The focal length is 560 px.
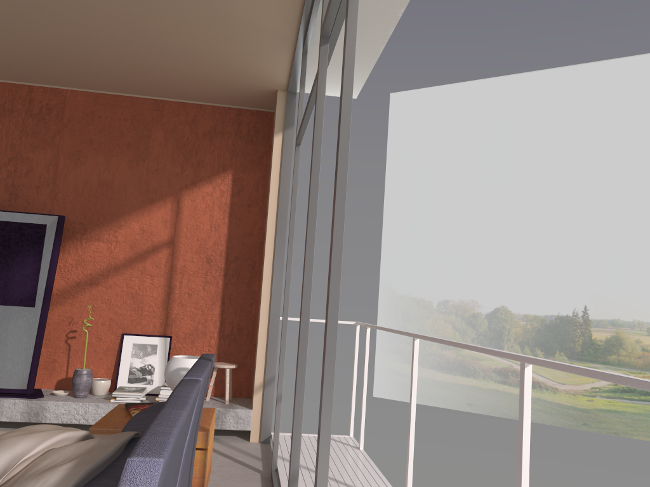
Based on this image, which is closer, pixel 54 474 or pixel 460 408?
pixel 54 474

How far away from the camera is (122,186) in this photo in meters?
5.48

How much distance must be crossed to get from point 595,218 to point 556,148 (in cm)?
289

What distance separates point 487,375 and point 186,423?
804 inches

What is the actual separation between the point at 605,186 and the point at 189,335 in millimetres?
17738

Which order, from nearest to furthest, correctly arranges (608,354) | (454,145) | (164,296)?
(164,296)
(608,354)
(454,145)

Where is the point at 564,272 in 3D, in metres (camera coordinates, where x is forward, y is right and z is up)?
(19.50, 8.30, -1.00)

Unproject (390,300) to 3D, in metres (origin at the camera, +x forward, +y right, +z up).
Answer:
(22.83, 2.64, -2.30)

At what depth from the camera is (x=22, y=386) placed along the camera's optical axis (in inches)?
186

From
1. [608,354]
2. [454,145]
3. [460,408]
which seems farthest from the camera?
[454,145]

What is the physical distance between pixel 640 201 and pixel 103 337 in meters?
18.3

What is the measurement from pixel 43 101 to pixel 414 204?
60.6 ft

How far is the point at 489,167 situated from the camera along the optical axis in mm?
21375

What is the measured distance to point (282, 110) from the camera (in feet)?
17.0

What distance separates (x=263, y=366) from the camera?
4.93 metres

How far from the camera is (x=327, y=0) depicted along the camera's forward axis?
97.2 inches

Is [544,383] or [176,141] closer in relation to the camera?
[176,141]

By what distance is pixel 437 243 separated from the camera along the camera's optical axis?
2208cm

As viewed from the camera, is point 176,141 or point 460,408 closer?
point 176,141

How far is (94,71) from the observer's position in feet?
16.6

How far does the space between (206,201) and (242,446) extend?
2339mm

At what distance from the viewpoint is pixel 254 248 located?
5.60 m

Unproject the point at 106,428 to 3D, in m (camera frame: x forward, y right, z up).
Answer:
(2.68, -1.04, -0.88)
